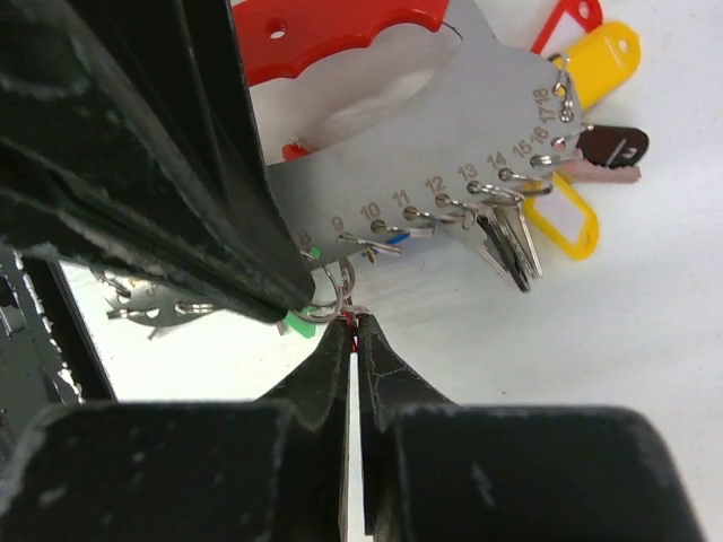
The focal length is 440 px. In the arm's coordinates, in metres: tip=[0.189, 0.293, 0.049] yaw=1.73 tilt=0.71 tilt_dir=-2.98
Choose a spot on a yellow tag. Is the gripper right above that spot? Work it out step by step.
Yellow tag: pixel (560, 213)
Spot straight below the gripper: (357, 295)
Offset right in the picture ~ 0.082 m
Offset up in the picture ~ 0.035 m
Picture right, in the arm's axes = (cos(yaw), sin(yaw)) = (cos(1.73), sin(1.73)) = (-0.159, 0.987)
Picture up, in the arm's axes = (-sin(yaw), cos(yaw)) = (-0.987, -0.159)
Move = offset right * picture right + offset up * picture up = 0.082 * (-0.159, 0.987) + 0.035 * (-0.987, -0.159) = (-0.048, 0.075) m
Target = tip + move = (0.189, 0.293) + (-0.048, 0.075) = (0.141, 0.368) m
Length of the move = sqrt((-0.048)**2 + 0.075**2) = 0.089 m
Lined up (within 0.02 m)? 0.089 >= 0.02, so no
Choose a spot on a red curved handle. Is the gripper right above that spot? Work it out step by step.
Red curved handle: pixel (285, 34)
Spot straight below the gripper: (357, 295)
Offset right in the picture ~ -0.020 m
Offset up in the picture ~ 0.088 m
Picture right, in the arm's axes = (cos(yaw), sin(yaw)) = (cos(1.73), sin(1.73)) = (-0.159, 0.987)
Picture up, in the arm's axes = (-sin(yaw), cos(yaw)) = (-0.987, -0.159)
Move = offset right * picture right + offset up * picture up = -0.020 * (-0.159, 0.987) + 0.088 * (-0.987, -0.159) = (-0.084, -0.034) m
Target = tip + move = (0.189, 0.293) + (-0.084, -0.034) = (0.105, 0.259) m
Length of the move = sqrt((-0.084)**2 + (-0.034)**2) = 0.091 m
Lined up (within 0.02 m)? 0.091 >= 0.02, so no
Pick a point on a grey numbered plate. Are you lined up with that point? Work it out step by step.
Grey numbered plate: pixel (486, 115)
Spot straight below the gripper: (357, 295)
Offset right in the picture ~ 0.038 m
Offset up in the picture ~ 0.065 m
Picture right, in the arm's axes = (cos(yaw), sin(yaw)) = (cos(1.73), sin(1.73)) = (-0.159, 0.987)
Picture up, in the arm's axes = (-sin(yaw), cos(yaw)) = (-0.987, -0.159)
Move = offset right * picture right + offset up * picture up = 0.038 * (-0.159, 0.987) + 0.065 * (-0.987, -0.159) = (-0.070, 0.027) m
Target = tip + move = (0.189, 0.293) + (-0.070, 0.027) = (0.119, 0.320) m
Length of the move = sqrt((-0.070)**2 + 0.027**2) = 0.075 m
Lined up (within 0.02 m)? 0.075 >= 0.02, so no
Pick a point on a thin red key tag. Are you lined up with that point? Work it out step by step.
Thin red key tag: pixel (573, 19)
Spot straight below the gripper: (357, 295)
Offset right in the picture ~ 0.082 m
Offset up in the picture ~ 0.107 m
Picture right, in the arm's axes = (cos(yaw), sin(yaw)) = (cos(1.73), sin(1.73)) = (-0.159, 0.987)
Picture up, in the arm's axes = (-sin(yaw), cos(yaw)) = (-0.987, -0.159)
Move = offset right * picture right + offset up * picture up = 0.082 * (-0.159, 0.987) + 0.107 * (-0.987, -0.159) = (-0.119, 0.064) m
Target = tip + move = (0.189, 0.293) + (-0.119, 0.064) = (0.070, 0.357) m
Length of the move = sqrt((-0.119)**2 + 0.064**2) = 0.135 m
Lined up (within 0.02 m)? 0.135 >= 0.02, so no
